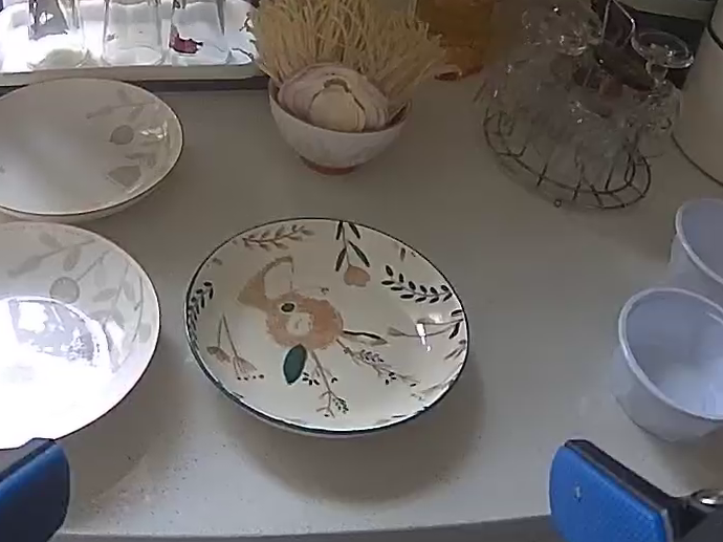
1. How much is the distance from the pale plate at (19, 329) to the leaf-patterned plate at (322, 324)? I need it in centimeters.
Measured point to point, the pale plate at (19, 329) and the leaf-patterned plate at (322, 324) are 20.2 centimeters apart.
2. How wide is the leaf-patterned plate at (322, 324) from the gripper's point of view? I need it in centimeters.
To fit around the leaf-patterned plate at (322, 324), the fingers should spread 18.1 centimeters.
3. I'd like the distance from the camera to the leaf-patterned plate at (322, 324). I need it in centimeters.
The z-distance from the camera to the leaf-patterned plate at (322, 324) is 52.7 centimeters.
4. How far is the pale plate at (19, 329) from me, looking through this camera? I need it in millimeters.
The camera is separated from the pale plate at (19, 329) by 494 millimeters.
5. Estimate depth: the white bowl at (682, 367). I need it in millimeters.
The depth of the white bowl at (682, 367) is 538 millimeters.
